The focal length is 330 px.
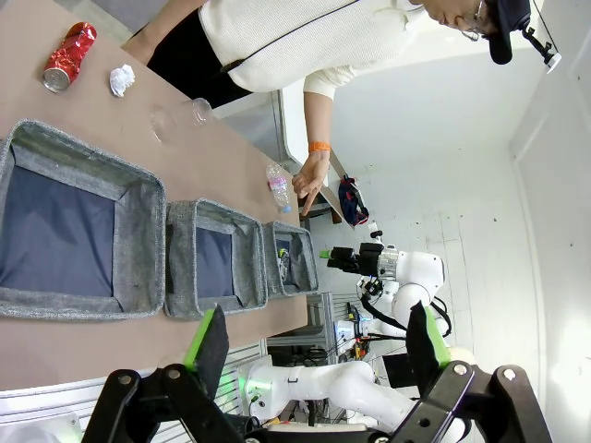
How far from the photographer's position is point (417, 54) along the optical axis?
1941 mm

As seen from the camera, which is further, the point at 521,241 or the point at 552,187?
the point at 521,241

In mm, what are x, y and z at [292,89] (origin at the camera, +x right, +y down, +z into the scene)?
(-35, -675, 1568)

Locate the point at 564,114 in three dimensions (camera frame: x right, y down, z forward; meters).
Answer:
(1.984, -0.828, 1.843)

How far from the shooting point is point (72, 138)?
346 mm

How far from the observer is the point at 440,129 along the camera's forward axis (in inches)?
111.52

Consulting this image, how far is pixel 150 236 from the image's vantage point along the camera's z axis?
0.505 m

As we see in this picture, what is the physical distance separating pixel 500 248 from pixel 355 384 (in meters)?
2.896

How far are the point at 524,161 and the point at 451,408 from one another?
3568 millimetres

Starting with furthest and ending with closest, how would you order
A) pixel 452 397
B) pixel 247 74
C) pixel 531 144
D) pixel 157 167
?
pixel 531 144, pixel 247 74, pixel 157 167, pixel 452 397

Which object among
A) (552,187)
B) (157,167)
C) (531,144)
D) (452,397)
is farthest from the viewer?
(531,144)

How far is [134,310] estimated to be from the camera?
0.477 meters

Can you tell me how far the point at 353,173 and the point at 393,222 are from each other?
2.320ft

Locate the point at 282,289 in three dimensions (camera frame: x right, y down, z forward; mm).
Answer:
(-47, 174, 903)

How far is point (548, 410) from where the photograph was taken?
2386mm

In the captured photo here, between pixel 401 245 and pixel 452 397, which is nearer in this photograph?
pixel 452 397

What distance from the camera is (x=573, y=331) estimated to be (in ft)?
6.632

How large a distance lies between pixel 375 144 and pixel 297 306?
2.304 meters

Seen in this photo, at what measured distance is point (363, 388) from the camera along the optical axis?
85.8 centimetres

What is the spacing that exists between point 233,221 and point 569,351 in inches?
119.12

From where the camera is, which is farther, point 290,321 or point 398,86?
point 398,86

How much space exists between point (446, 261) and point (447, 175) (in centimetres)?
91.0

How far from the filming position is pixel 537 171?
253.7 cm
